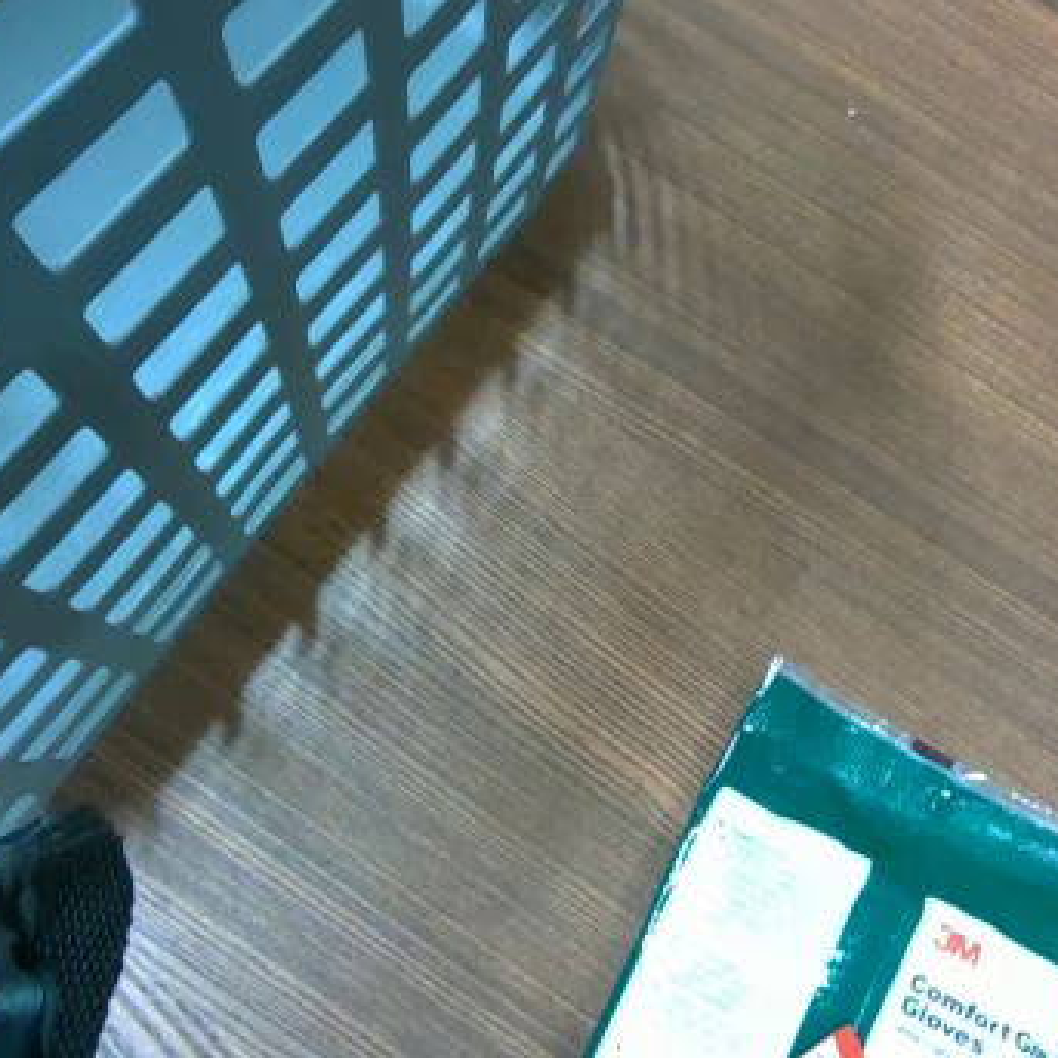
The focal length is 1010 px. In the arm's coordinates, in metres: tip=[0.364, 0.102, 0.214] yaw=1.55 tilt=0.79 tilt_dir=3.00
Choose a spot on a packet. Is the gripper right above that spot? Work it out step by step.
Packet: at (883, 917)
Where the gripper would land: (550, 851)
Offset right in the image ≈ 0.100 m
Offset up in the image ≈ -0.018 m
Image right, in the arm's axes = (cos(yaw), sin(yaw)) = (cos(1.55), sin(1.55)) = (0.021, 1.000)
Image up, in the arm's axes = (-sin(yaw), cos(yaw)) = (-1.000, 0.021)
Move = offset right · image right + offset up · image up = 0.100 · (0.021, 1.000) + (-0.018) · (-1.000, 0.021) = (0.020, 0.100) m
Goal = tip + move = (0.364, 0.102) + (0.020, 0.100) = (0.384, 0.202) m
Length of the move = √(0.020² + 0.100²) = 0.102 m
Lined up (within 0.02 m)? 0.102 ≥ 0.02, so no
